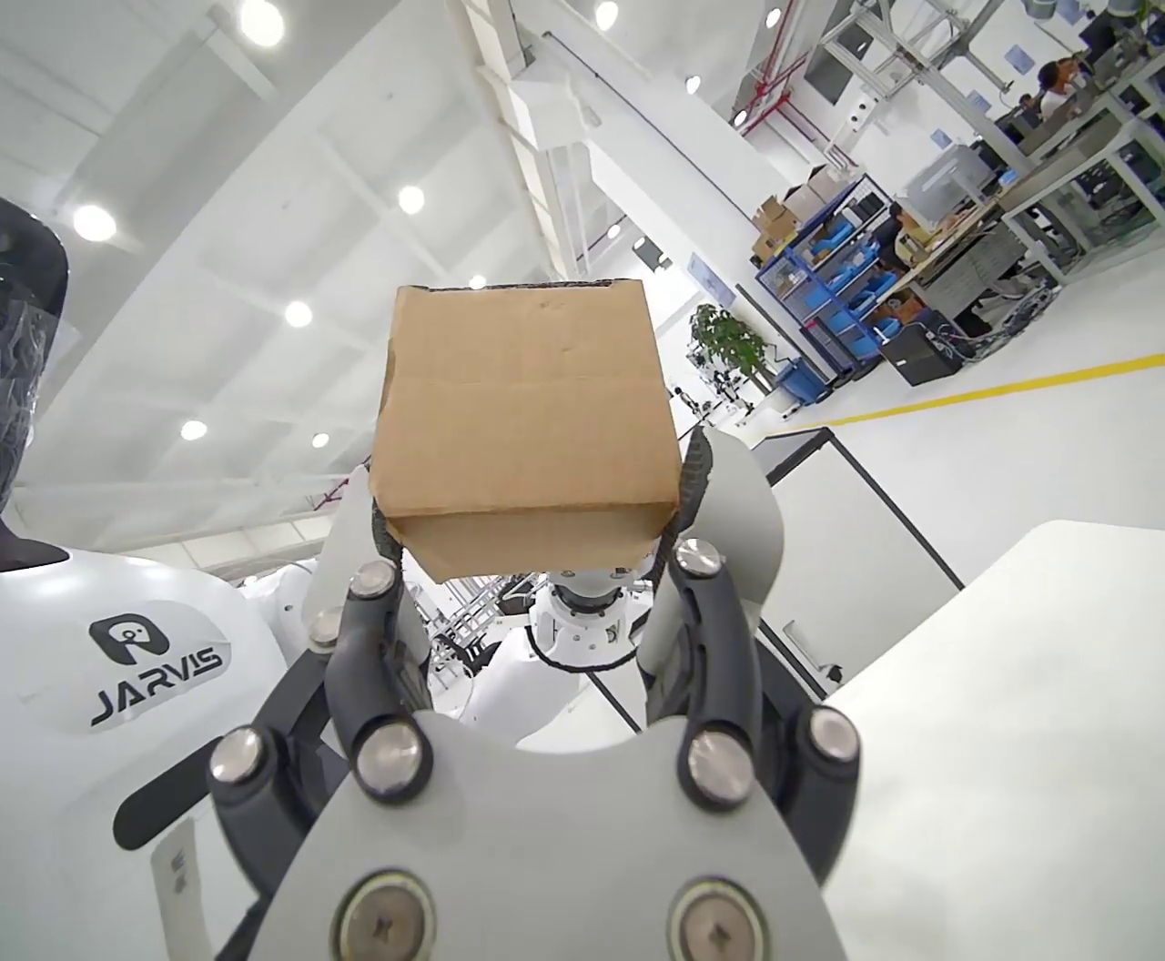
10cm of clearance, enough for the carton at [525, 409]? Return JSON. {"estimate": true}
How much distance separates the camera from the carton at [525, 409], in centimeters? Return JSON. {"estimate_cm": 11.8}
